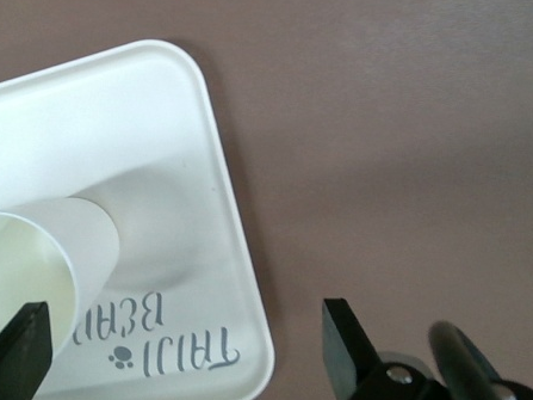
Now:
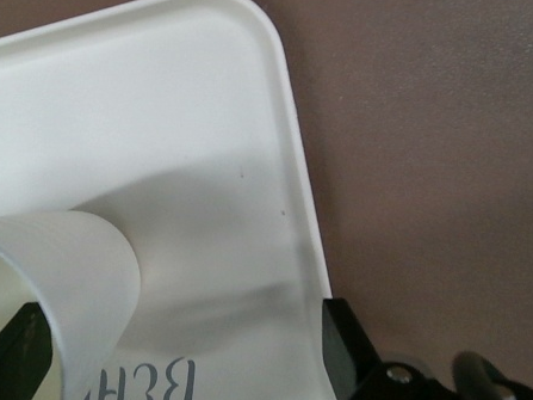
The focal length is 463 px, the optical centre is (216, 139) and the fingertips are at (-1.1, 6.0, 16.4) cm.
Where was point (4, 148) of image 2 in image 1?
[14, 158]
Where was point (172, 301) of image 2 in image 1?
[143, 254]
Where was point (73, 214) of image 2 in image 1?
[70, 200]
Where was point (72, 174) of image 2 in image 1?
[65, 173]
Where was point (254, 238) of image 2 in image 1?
[195, 207]
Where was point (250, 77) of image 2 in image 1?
[185, 100]
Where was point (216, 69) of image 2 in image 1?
[161, 95]
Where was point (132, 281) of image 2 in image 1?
[113, 242]
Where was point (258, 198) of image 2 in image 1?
[196, 180]
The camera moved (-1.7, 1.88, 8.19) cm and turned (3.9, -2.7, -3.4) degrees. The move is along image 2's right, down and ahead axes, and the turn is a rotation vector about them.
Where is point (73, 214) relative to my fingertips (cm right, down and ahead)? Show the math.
Match in image 1: (70, 200)
Lens distortion: small
Without the rotation = (70, 200) rotated by (-3.9, 2.7, 3.4) degrees = (88, 223)
Parallax in x = 88 - 73 = 15 px
Pixels from centre = 88 - 216 = -128 px
Depth = (focal length * move right - pixels from centre * move ahead) / parallax = (463 * (-1.7) - (-128) * 8.19) / 15 = (-787.1 - (-1048.32)) / 15 = 261.22 / 15 = 17.4 cm
Right of the camera = (x - centre x) * depth / focal length = (73 - 216) * 17.4 / 463 = -5.4 cm
Down from the camera = (y - centre y) * depth / focal length = (214 - 139) * 17.4 / 463 = 2.8 cm
From the fingertips = (right, down, depth) - fingertips = (-5.4, 2.8, 17.4) - (-1.1, 6.0, 16.4) = (-4.3, -3.2, 1.0) cm
Would the fingertips close on that exact spot? no
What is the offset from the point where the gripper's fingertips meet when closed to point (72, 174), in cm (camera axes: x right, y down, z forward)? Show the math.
Match in image 1: (65, 173)
Lens distortion: small
Without the rotation = (65, 173) rotated by (-3.9, 2.7, 3.4) degrees = (85, 196)
Parallax in y = 196 - 174 = 22 px
Pixels from centre = 196 - 139 = 57 px
Depth = (focal length * move down - pixels from centre * move ahead) / parallax = (463 * 1.88 - 57 * 8.19) / 22 = (870.44 - 466.83) / 22 = 403.61 / 22 = 18.3 cm
Right of the camera = (x - centre x) * depth / focal length = (72 - 216) * 18.3 / 463 = -5.7 cm
Down from the camera = (y - centre y) * depth / focal length = (174 - 139) * 18.3 / 463 = 1.4 cm
From the fingertips = (right, down, depth) - fingertips = (-5.7, 1.4, 18.3) - (-1.1, 6.0, 16.4) = (-4.6, -4.6, 1.9) cm
Would the fingertips close on that exact spot? no
